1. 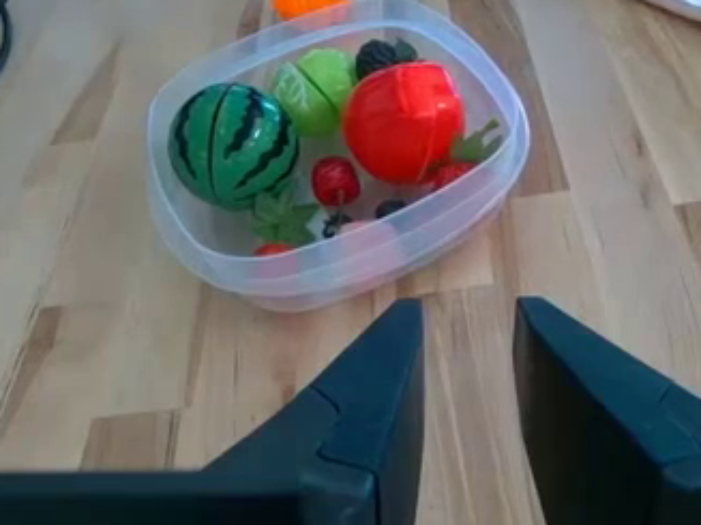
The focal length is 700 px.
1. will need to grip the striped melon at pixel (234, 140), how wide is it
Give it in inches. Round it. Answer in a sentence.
The span of the striped melon at pixel (234, 140) from edge to edge is 2 inches.
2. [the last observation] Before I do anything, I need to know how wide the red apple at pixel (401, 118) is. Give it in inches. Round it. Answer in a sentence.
To grasp the red apple at pixel (401, 118), the gripper must open about 2 inches.
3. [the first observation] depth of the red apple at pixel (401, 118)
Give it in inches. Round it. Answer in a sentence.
In camera coordinates, the red apple at pixel (401, 118) has a depth of 12 inches.
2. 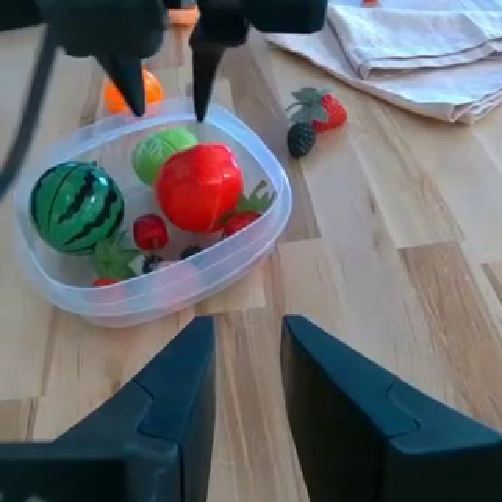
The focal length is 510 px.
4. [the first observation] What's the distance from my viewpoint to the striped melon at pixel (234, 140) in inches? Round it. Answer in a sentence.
From where the picture was taken, the striped melon at pixel (234, 140) is about 12 inches away.
